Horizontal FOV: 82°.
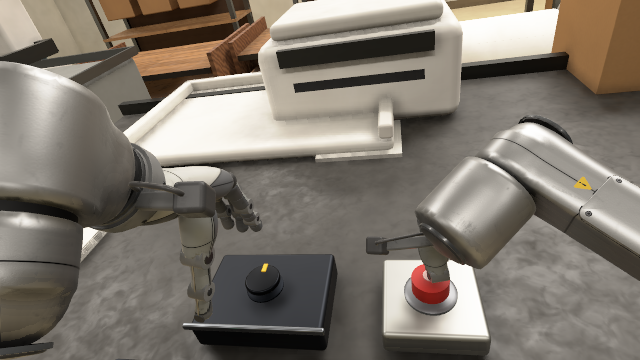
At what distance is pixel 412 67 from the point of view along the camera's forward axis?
1.04m

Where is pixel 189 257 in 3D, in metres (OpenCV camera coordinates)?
(-0.114, 0.068, 0.320)

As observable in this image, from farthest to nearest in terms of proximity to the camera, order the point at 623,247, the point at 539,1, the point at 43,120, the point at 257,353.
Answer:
the point at 539,1 → the point at 257,353 → the point at 623,247 → the point at 43,120

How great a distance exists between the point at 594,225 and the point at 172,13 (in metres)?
5.21

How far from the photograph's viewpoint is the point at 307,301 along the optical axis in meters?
0.59

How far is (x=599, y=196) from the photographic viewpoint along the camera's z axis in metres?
0.28

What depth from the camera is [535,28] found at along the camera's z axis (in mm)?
2696

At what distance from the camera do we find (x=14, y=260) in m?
0.16

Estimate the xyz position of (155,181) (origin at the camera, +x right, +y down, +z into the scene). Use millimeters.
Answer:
(-115, 1, 257)

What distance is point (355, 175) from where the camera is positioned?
3.131 feet

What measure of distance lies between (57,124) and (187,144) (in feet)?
3.42

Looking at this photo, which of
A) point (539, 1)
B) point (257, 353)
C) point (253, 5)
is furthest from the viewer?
point (253, 5)

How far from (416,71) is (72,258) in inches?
39.97

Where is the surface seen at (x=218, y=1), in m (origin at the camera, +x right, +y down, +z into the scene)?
(-1.219, -2.143, 4.407)

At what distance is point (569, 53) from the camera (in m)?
1.24

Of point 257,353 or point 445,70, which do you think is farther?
point 445,70

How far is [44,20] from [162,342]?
8.20 m

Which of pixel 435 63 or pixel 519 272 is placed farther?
pixel 435 63

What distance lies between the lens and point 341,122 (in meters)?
1.12

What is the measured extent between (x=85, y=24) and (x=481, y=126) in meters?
8.19

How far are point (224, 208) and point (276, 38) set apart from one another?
31.61 inches

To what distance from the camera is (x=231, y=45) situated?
2569 millimetres

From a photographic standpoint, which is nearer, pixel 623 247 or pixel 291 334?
pixel 623 247
